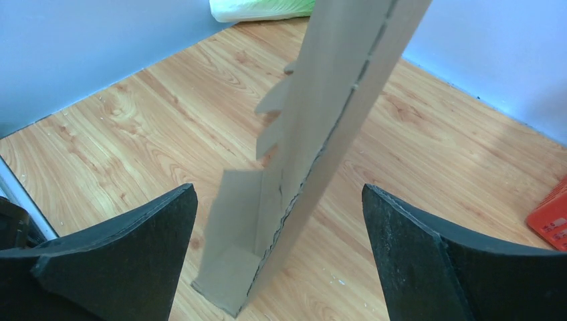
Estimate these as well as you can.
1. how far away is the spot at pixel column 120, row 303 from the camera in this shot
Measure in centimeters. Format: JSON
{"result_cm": 8.2}
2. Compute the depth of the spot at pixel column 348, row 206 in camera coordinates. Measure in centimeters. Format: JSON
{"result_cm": 43.0}
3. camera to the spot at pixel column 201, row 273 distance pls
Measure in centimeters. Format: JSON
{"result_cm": 35.9}
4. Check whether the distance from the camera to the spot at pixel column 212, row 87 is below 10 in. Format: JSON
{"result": false}
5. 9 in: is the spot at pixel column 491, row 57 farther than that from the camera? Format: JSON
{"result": true}
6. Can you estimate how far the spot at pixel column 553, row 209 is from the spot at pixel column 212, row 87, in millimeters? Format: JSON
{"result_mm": 565}
